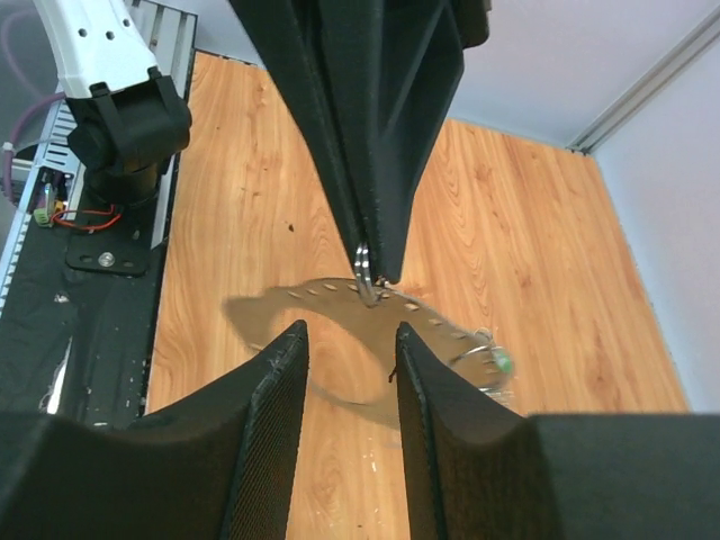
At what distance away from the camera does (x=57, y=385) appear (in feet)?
1.32

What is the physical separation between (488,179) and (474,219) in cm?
9.4

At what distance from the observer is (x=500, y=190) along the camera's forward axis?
742mm

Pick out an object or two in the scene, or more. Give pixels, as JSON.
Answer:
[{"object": "green-headed key", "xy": [502, 362]}]

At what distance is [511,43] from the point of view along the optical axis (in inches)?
28.83

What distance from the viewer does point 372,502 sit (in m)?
0.45

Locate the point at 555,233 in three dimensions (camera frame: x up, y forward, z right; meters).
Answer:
(0.057, 0.744, 0.304)

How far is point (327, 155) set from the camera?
0.12 m

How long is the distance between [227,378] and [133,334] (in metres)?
0.39

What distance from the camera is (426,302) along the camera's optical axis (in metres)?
0.59

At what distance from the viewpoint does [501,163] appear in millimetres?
773

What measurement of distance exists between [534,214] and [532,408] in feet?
1.03

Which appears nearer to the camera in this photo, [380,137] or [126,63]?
[380,137]

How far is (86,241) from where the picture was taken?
46.2cm

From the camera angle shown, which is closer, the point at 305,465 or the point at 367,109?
the point at 367,109

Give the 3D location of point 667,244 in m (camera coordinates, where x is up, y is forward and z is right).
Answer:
(0.041, 0.757, 0.492)

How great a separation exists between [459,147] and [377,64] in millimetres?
674

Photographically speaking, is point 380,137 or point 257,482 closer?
point 257,482
